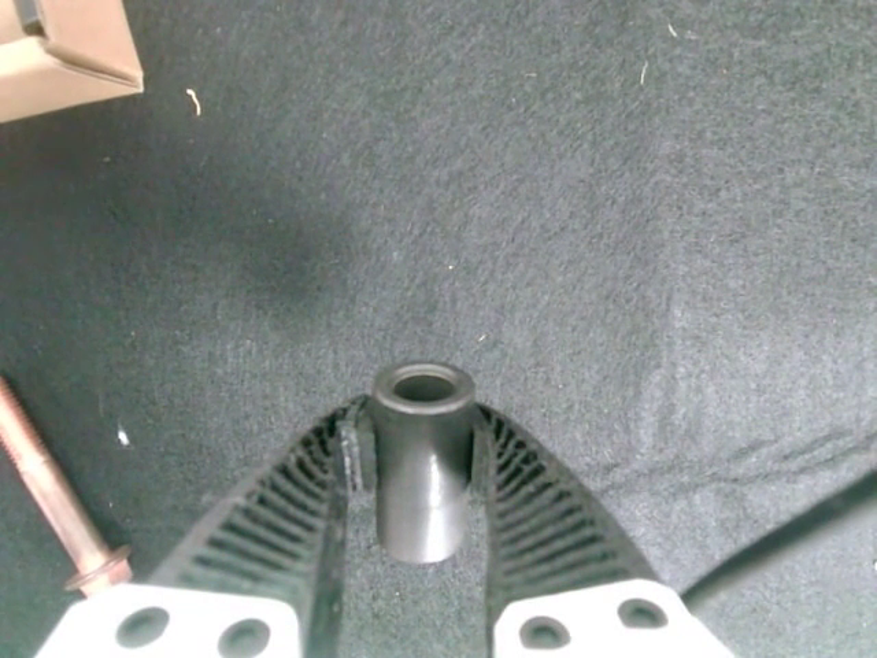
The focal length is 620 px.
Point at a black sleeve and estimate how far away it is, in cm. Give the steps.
Position in the image: (421, 480)
Edge pixels: (420, 363), (435, 561)
Apparent size = √((435 - 420)² + (561 - 363)²) = 199 px
True size ≈ 4.1 cm
Distance from the camera = focal length × true size / apparent size = 620 × 4.1 / 199 = 12.8 cm
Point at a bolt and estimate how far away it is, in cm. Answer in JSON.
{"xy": [48, 494], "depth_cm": 20.0}
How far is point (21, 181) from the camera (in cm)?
19.4
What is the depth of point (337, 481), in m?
0.10
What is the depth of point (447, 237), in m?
0.19
